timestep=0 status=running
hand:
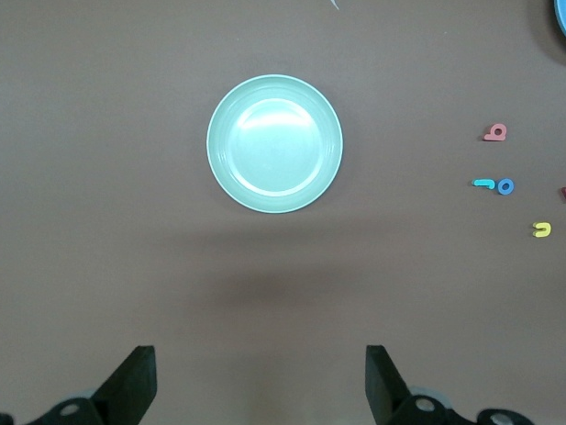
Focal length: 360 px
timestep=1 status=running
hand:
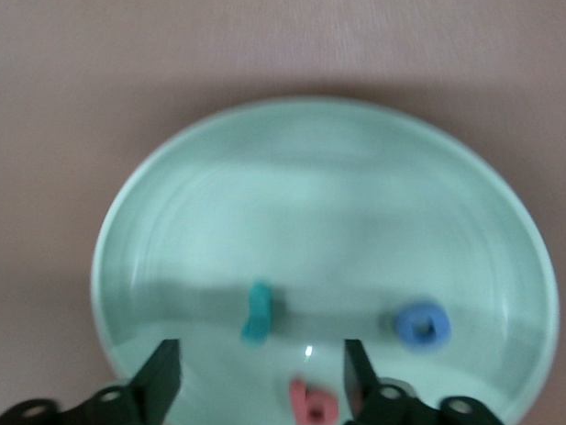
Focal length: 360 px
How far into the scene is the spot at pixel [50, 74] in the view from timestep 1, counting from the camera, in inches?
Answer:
About 6.0 inches from the camera.
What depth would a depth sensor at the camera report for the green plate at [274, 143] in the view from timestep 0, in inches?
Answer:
21.1 inches, roughly.
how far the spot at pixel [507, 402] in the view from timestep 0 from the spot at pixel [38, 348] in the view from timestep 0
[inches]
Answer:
Approximately 32.4 inches.
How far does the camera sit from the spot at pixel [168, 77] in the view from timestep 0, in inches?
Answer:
That's 20.6 inches.
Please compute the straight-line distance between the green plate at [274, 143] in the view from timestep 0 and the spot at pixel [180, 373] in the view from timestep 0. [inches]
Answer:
Straight line: 16.5 inches.
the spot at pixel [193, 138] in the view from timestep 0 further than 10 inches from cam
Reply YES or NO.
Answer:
YES
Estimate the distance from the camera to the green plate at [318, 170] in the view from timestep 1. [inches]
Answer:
I'd estimate 5.7 inches.
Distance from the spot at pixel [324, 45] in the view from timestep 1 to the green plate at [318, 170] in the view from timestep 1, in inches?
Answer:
It comes to 1.9 inches.
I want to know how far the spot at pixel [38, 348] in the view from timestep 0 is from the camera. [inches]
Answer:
Estimated at 23.4 inches.
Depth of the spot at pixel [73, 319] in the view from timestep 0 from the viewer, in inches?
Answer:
Approximately 23.1 inches.
